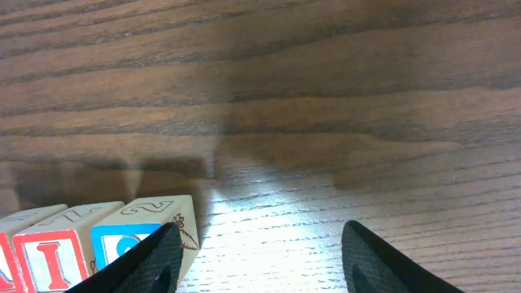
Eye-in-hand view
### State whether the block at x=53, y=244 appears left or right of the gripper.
Left

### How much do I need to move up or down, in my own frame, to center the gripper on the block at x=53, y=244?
Down by 0.6 centimeters

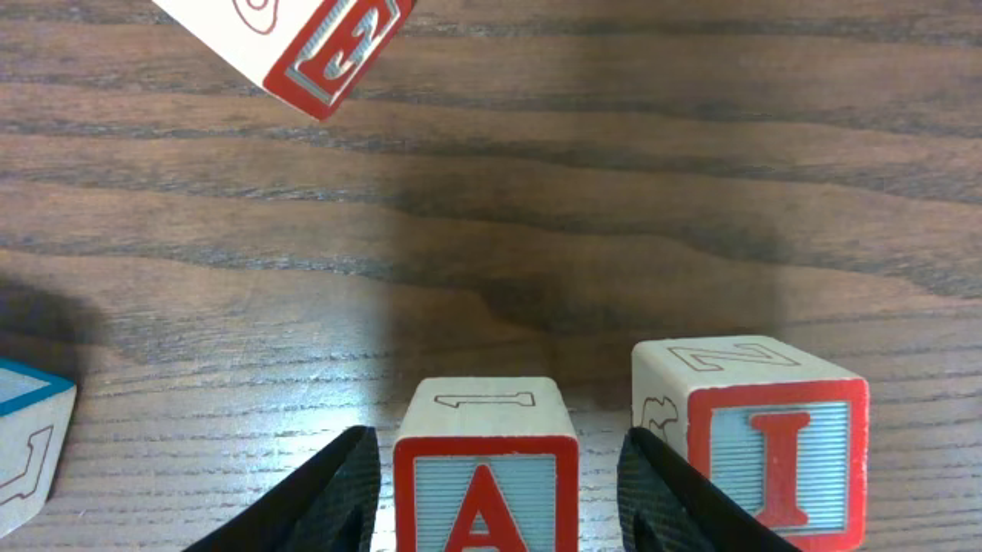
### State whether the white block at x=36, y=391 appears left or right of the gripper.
Left

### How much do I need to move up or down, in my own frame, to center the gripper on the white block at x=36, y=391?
Up by 0.9 centimeters

